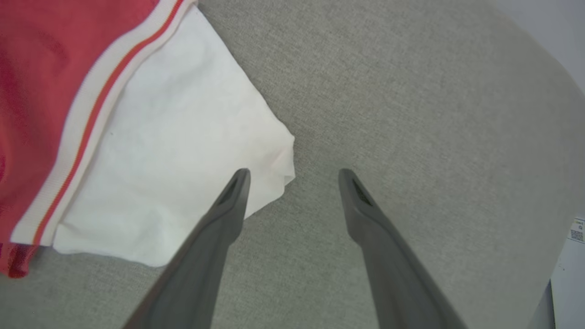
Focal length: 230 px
Along the camera's viewing axis, pixel column 265, row 301 is 159 mm out.
Seen from the camera, pixel column 453, row 17 lies at a depth of 178 mm.
Out of pixel column 346, row 163 and pixel column 507, row 271, closest to the camera is pixel column 346, row 163.
Taking depth into account, pixel column 346, row 163 and pixel column 265, row 301 are 115 mm apart.
Straight-line distance, pixel column 502, row 188 to pixel column 421, row 93: 115 mm.
In camera coordinates, pixel column 421, row 93 has a depth of 170 mm.
